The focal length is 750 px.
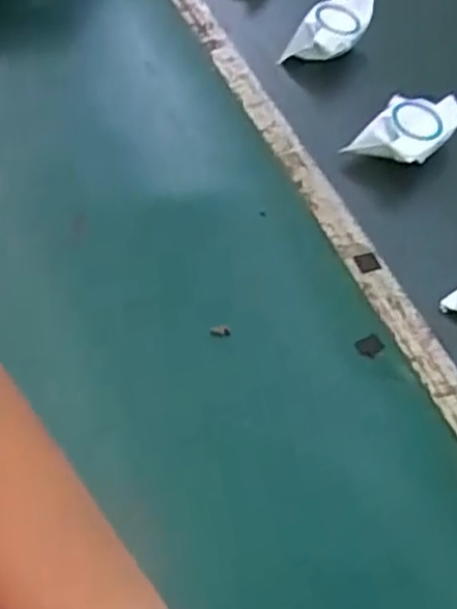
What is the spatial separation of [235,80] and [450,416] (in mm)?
473

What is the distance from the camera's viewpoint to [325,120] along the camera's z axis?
1.093 m

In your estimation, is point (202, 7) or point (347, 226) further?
point (202, 7)

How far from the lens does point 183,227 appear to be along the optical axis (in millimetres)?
823

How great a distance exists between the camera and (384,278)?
70.7cm

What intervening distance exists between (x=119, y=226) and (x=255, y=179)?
0.521 feet

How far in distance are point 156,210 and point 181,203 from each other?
28mm

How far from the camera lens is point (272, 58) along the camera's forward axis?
1.016 meters

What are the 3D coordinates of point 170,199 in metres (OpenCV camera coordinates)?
(-0.064, -0.114, 0.825)

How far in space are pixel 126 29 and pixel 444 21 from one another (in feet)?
1.424

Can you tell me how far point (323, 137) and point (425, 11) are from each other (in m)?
0.207

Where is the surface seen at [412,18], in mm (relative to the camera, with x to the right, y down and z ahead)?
(250, -390, 1075)

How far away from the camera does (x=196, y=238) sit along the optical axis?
824 millimetres

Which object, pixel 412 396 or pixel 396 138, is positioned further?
pixel 396 138

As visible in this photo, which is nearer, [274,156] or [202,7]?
[274,156]

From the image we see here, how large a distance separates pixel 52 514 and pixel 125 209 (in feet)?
1.892

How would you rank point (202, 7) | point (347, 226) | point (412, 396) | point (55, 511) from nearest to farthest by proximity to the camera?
point (55, 511) → point (412, 396) → point (347, 226) → point (202, 7)

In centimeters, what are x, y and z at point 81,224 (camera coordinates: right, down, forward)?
(-16.6, -9.0, 84.2)

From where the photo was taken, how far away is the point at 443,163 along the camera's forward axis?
816 millimetres

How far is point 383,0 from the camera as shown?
3.511 feet

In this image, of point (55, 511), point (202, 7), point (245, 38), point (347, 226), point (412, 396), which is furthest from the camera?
point (245, 38)

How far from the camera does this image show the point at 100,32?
990 millimetres

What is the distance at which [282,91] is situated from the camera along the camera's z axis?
1.038 metres
